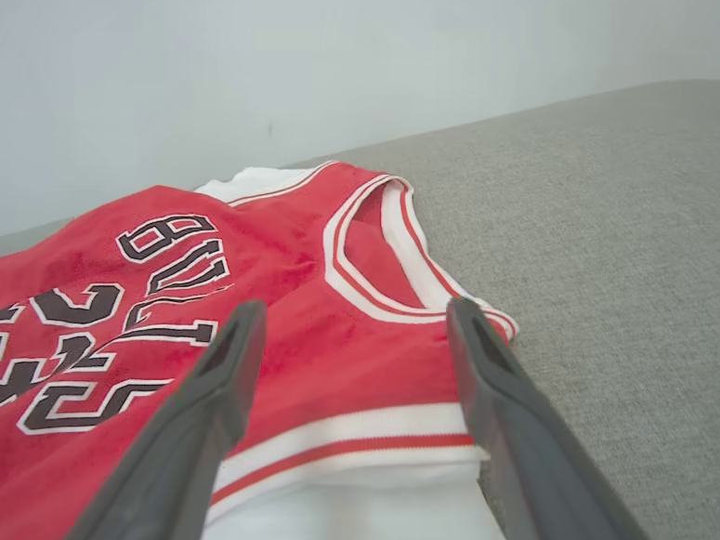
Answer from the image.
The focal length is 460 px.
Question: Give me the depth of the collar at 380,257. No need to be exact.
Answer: 24 cm.

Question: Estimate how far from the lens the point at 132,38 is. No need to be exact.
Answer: 57 cm.

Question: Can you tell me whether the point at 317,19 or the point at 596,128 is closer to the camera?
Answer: The point at 596,128.

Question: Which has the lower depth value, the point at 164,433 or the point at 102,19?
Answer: The point at 164,433.

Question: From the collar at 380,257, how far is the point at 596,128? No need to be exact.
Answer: 23 cm.

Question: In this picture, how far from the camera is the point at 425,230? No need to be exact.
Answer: 28 cm.

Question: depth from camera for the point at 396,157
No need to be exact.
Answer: 40 cm.

